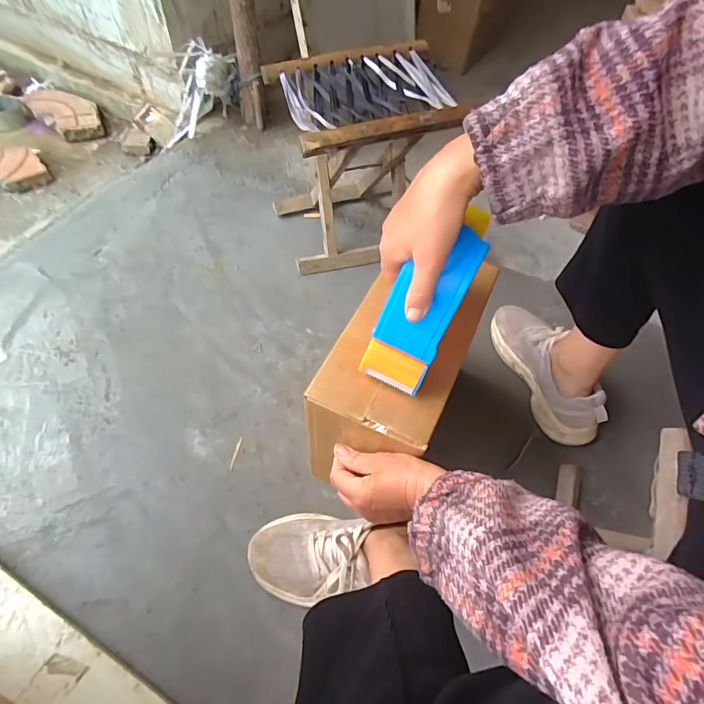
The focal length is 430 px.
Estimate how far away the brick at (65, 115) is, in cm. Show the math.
Edges: (39, 89), (102, 138)
True size ≈ 19.7 cm
Apparent size = √((102 − 39)² + (138 − 89)²) = 80 px
Distance from the camera = focal length × true size / apparent size = 430 × 19.7 / 80 = 105.9 cm
